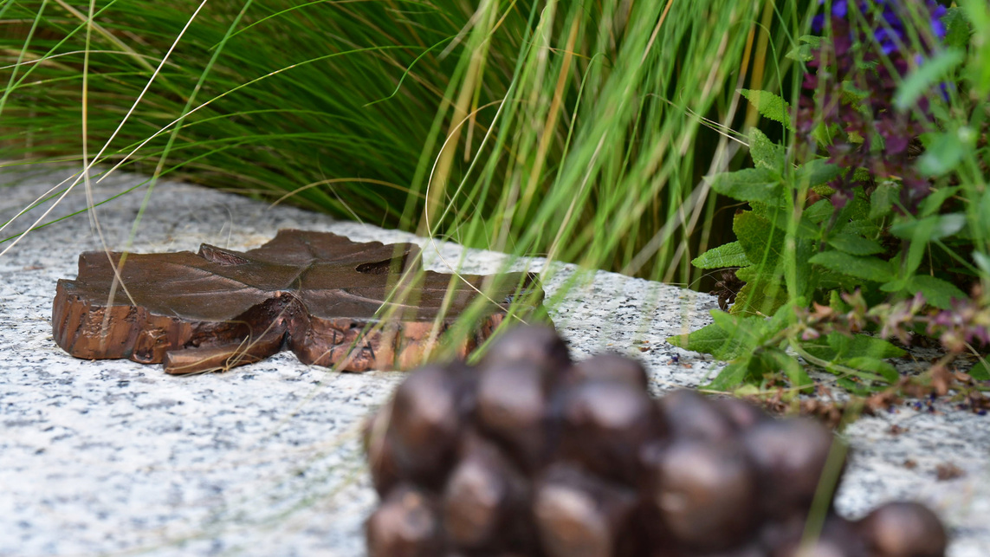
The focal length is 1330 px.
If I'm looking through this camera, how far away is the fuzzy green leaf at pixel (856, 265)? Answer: 23.2 inches
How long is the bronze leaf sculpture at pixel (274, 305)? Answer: 9.5 inches
